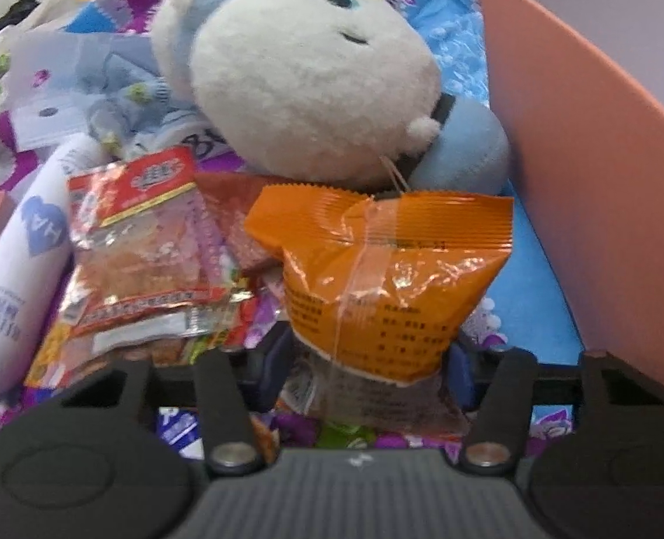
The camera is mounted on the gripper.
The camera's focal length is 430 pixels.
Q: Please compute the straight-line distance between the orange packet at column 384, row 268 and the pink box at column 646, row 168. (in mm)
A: approx. 78 mm
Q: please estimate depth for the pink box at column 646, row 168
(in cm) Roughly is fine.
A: approx. 9 cm
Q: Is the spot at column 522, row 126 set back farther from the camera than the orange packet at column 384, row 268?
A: yes
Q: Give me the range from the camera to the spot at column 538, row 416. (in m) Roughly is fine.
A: approx. 0.15 m
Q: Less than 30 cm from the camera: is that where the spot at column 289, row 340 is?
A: yes
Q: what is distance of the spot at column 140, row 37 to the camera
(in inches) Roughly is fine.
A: approx. 13 in
